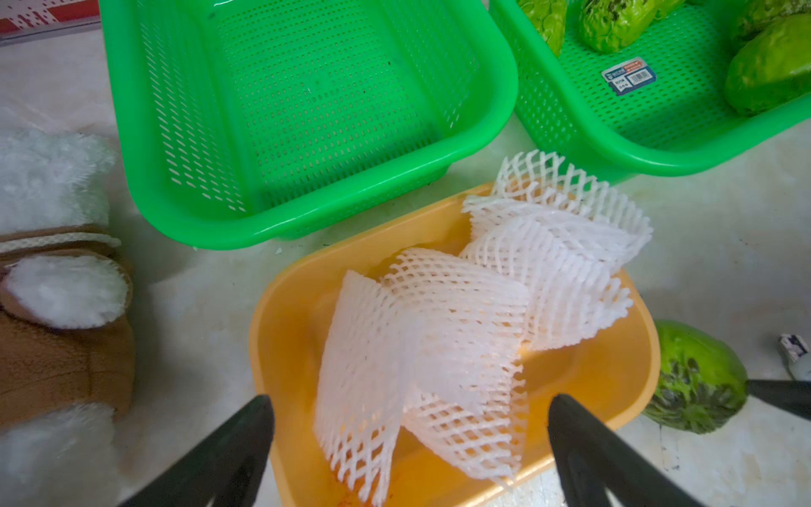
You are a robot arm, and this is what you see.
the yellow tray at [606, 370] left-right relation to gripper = right
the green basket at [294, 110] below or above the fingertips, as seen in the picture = above
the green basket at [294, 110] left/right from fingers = 12.3 cm left
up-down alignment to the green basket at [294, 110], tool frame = 7.6 cm up
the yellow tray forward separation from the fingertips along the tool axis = 7.7 cm
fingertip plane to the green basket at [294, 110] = 27.2 cm
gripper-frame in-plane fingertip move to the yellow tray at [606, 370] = 13.4 cm right, 6.9 cm down
